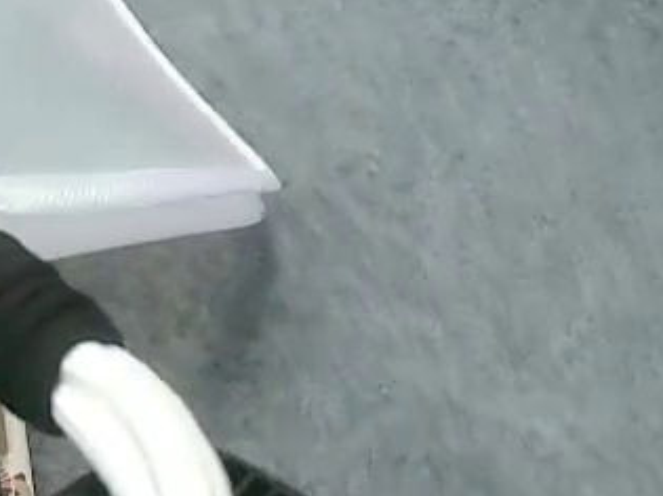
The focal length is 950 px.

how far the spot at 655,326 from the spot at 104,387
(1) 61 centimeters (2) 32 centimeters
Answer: (2)
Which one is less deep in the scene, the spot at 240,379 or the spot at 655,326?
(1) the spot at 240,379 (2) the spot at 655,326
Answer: (1)
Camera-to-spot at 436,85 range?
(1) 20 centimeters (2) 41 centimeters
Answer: (2)
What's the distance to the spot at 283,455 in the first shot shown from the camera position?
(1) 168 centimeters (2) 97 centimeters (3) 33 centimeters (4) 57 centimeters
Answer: (3)
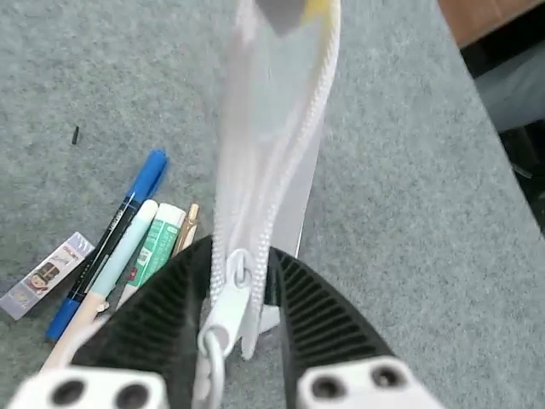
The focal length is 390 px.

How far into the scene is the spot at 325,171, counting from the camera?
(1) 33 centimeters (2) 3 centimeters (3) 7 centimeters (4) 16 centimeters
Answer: (1)
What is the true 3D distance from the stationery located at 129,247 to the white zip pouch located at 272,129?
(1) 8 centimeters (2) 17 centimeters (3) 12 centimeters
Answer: (2)
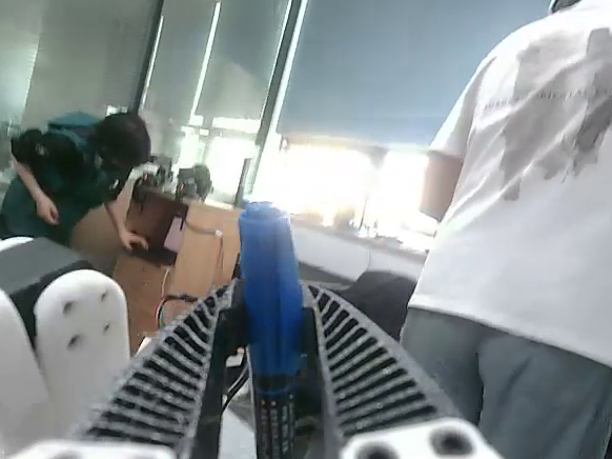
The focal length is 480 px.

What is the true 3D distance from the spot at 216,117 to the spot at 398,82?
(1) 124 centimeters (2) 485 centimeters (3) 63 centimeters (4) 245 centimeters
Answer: (1)
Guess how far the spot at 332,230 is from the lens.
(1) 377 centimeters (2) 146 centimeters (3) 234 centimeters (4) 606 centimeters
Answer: (3)
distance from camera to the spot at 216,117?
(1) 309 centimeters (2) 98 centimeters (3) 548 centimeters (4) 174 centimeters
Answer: (1)
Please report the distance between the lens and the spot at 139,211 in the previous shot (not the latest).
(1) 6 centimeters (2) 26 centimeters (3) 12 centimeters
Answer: (2)
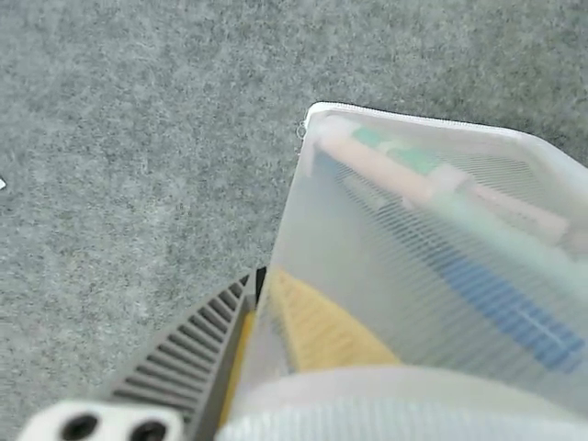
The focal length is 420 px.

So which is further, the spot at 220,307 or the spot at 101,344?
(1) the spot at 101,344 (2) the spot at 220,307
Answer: (1)
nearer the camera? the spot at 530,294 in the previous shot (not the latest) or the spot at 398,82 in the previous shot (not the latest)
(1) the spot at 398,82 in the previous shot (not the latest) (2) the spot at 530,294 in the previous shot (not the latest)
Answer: (2)
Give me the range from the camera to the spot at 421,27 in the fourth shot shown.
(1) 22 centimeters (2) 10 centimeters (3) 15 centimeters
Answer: (1)
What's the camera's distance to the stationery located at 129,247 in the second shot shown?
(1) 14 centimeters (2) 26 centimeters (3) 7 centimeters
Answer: (2)
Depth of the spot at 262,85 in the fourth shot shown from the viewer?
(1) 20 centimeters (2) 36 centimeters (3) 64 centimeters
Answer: (1)
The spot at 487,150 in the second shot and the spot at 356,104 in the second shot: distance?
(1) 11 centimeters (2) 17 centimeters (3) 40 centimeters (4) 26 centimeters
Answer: (2)
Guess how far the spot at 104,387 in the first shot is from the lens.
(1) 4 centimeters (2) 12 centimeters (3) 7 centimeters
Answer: (2)
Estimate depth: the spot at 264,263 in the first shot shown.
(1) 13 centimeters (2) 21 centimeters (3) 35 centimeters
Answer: (3)
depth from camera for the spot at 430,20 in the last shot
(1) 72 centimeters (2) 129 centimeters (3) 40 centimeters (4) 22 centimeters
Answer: (4)
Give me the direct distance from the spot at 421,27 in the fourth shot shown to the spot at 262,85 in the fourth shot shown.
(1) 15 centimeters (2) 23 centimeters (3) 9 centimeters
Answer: (3)
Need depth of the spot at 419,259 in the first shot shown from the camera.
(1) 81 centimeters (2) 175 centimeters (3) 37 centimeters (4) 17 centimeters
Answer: (3)
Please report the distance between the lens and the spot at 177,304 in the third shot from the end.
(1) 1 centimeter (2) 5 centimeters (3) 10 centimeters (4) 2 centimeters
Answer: (3)
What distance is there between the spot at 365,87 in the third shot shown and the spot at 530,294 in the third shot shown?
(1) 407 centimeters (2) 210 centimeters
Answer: (2)
